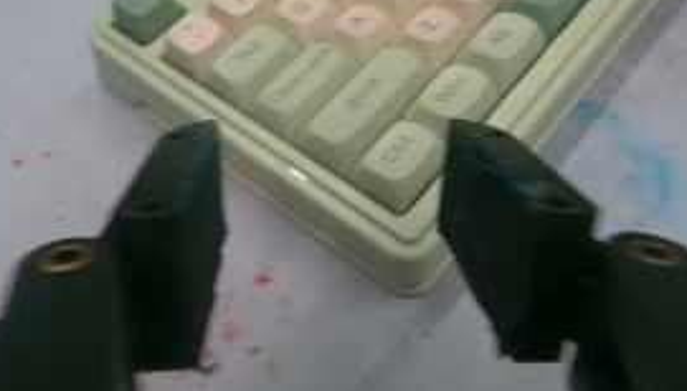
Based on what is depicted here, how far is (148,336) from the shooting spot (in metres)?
0.081

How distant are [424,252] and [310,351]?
0.041m

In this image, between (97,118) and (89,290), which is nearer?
(89,290)

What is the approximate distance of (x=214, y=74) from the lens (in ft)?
0.528

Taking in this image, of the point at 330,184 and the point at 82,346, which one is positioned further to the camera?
the point at 330,184

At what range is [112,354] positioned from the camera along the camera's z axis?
5.9 centimetres

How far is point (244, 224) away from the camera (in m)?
0.170

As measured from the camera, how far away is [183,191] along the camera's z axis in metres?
0.082

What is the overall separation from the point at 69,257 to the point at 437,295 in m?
0.101

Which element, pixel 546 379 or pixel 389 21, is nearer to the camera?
pixel 546 379

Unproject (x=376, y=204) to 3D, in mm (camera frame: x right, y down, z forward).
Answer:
(8, 2, 142)

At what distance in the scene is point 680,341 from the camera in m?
0.064

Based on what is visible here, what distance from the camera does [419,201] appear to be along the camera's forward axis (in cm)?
14.1

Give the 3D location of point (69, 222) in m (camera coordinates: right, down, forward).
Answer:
(-0.092, 0.009, 0.179)

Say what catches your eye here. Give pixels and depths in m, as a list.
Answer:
- keyboard [376,11]: 0.167 m

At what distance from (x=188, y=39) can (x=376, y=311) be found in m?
0.098

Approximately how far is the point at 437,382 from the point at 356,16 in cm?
10.6

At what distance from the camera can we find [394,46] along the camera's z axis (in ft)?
0.541
